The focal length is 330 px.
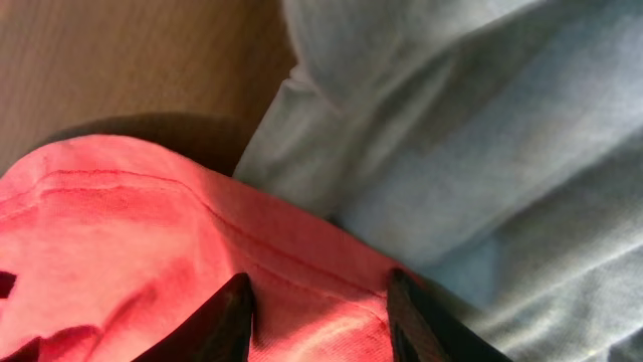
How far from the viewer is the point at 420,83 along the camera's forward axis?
0.08 meters

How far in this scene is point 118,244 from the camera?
121 mm

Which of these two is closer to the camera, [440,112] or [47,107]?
[440,112]

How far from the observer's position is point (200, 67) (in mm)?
96

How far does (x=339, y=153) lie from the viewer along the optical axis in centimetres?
9.4

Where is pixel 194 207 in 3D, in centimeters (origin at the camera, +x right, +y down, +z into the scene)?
(-4.1, 0.9, 10.9)

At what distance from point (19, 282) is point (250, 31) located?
0.14m

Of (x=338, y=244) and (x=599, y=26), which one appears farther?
(x=338, y=244)

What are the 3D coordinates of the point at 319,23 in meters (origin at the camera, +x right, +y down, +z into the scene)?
(0.000, -0.040, 0.084)

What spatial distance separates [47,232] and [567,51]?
0.18 meters

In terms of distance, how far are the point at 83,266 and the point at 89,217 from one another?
0.02 metres

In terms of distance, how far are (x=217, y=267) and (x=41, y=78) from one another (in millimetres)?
91

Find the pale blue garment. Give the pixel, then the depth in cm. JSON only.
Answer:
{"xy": [482, 131], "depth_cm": 8.1}

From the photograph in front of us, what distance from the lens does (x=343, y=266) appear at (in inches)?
3.83

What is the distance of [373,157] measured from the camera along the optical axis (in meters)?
0.09

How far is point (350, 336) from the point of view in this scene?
3.99 inches

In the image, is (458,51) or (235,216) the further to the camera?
(235,216)

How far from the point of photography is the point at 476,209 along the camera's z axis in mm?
87

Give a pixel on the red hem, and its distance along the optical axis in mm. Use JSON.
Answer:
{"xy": [131, 181], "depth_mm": 115}
